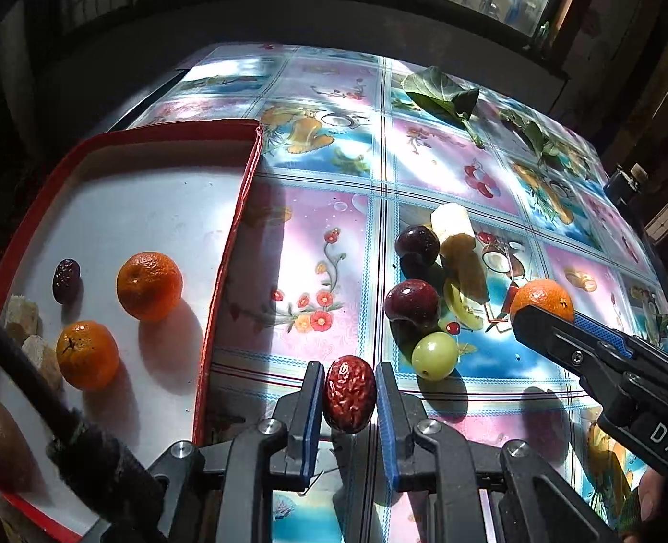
<question>Could you tell me how far apart the spot at 112,165 and the spot at 517,187 really are?</question>
<answer>40.3 cm</answer>
<question>Locate a red-rimmed tray with one point.</question>
<answer>231,238</answer>
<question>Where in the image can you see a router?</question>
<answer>not found</answer>
<question>Where in the image can you see the green grape?</question>
<answer>435,356</answer>
<question>In this picture, how far from the camera is the spot at 452,217?</question>
<answer>17.8 cm</answer>
